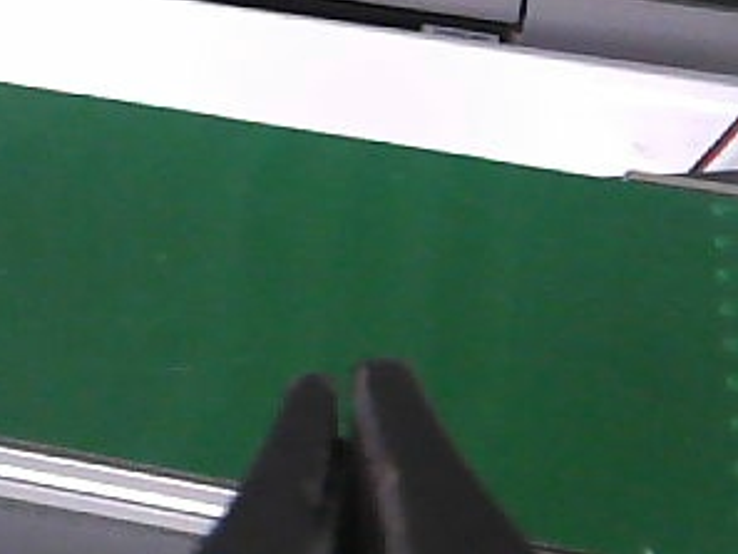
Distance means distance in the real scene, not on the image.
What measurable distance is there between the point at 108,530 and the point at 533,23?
0.361 metres

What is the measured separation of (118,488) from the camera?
1.056 feet

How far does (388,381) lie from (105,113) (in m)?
0.334

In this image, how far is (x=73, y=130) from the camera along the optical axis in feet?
1.367

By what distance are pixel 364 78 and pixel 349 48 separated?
25 mm

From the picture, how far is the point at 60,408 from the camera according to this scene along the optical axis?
332 millimetres

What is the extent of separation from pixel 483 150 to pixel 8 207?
22.5 cm

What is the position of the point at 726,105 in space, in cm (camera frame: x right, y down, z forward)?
(16.7, -8.0, 57.3)

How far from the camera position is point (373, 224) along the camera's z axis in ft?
1.287

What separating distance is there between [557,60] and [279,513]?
52.7 cm

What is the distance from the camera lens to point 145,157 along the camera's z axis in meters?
0.409

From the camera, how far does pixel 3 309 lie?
1.167 feet

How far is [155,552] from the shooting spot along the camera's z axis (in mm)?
337

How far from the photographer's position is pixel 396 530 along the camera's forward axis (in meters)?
0.087

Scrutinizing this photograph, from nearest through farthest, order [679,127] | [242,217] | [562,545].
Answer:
[562,545] → [242,217] → [679,127]

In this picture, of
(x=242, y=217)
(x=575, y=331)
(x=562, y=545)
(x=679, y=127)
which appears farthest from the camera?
(x=679, y=127)

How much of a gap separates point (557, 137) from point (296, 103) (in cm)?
11.9

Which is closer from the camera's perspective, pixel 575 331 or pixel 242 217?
pixel 575 331

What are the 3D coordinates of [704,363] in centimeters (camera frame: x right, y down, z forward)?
(9.6, 2.4, 35.9)

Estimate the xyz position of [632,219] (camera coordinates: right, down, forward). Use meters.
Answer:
(0.086, -0.019, 0.402)

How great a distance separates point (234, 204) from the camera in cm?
39.5

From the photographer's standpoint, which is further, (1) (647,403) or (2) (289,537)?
(1) (647,403)

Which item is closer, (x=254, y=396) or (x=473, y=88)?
(x=254, y=396)
